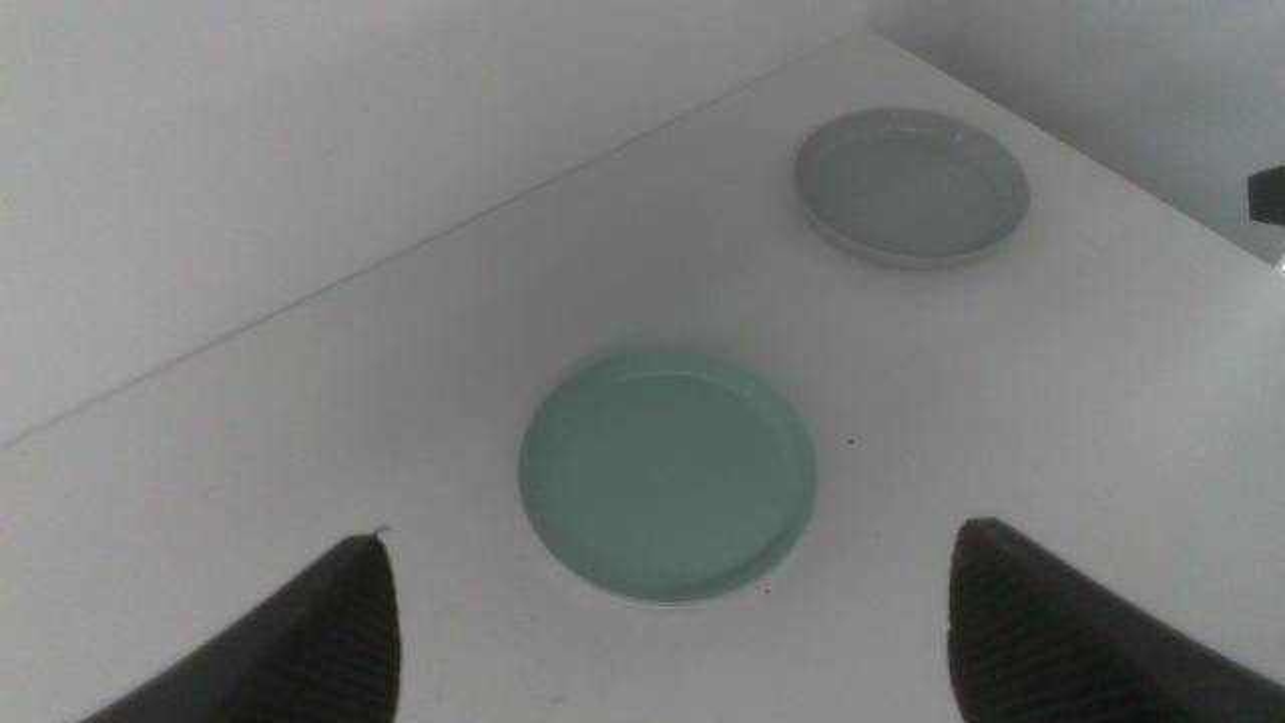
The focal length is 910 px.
* **the green bowl at pixel (667, 468) span across:** 0.188 m.
* **the grey bowl at pixel (908, 181) observed depth:** 0.749 m.
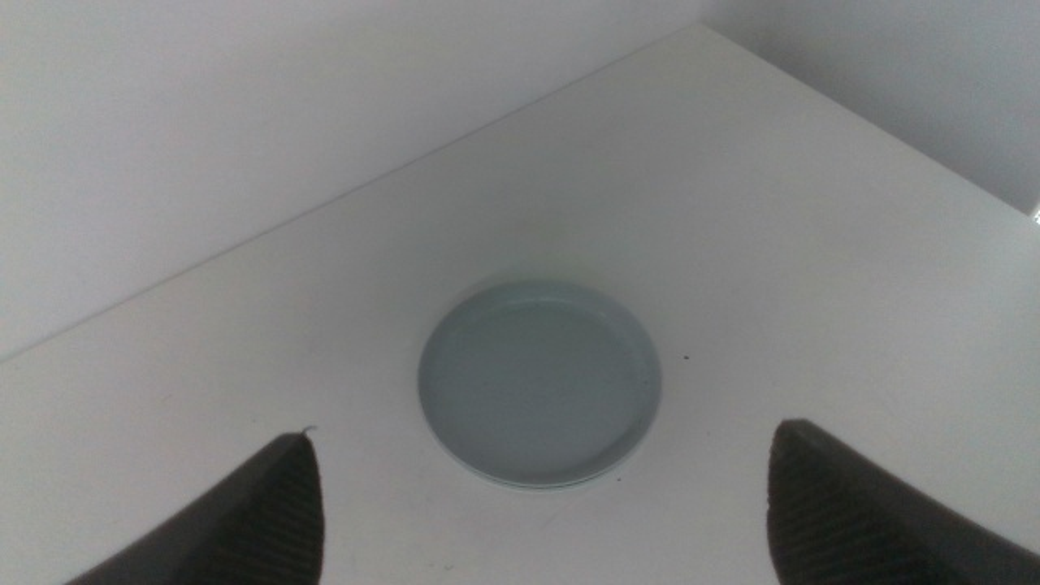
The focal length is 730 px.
* **the grey bowl span across:** 0.190 m.
* **the grey bowl observed depth:** 0.598 m.
